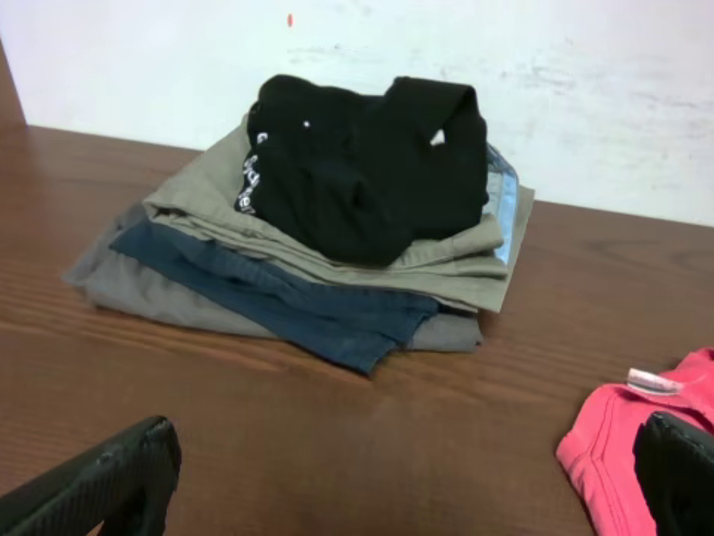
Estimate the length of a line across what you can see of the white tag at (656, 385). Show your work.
Real size ≈ 3.4 cm
Endpoints: (628, 376), (678, 393)
Size in pixels = √((678 - 628)² + (393 - 376)²) = 53 px
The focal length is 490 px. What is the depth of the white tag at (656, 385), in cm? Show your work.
Distance from the camera = focal length · real size / size in pixels = 490 · 3.4 / 53 = 31.4 cm
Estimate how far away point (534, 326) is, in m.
0.391
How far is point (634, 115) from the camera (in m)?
0.537
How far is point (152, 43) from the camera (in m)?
0.551
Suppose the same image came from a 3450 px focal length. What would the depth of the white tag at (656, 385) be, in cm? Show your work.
Distance from the camera = focal length · real size / size in pixels = 3450 · 3.4 / 53 = 221.3 cm
